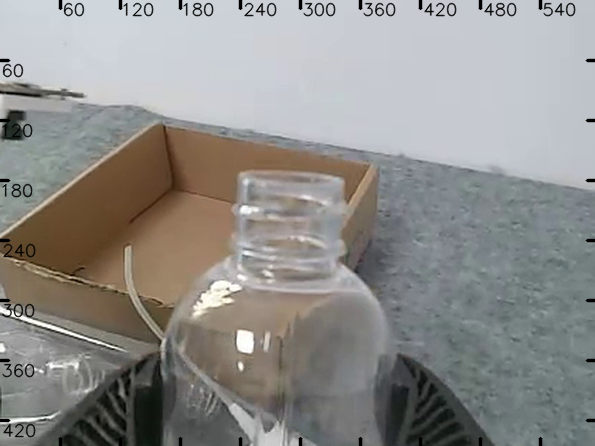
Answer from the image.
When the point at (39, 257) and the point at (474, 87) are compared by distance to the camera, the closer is the point at (39, 257).
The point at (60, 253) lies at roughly 355 mm from the camera.
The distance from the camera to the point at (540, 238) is 405 mm.
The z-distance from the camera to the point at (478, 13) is 419 mm.
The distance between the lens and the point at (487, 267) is 379 mm.
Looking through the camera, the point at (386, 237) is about 404 mm away.
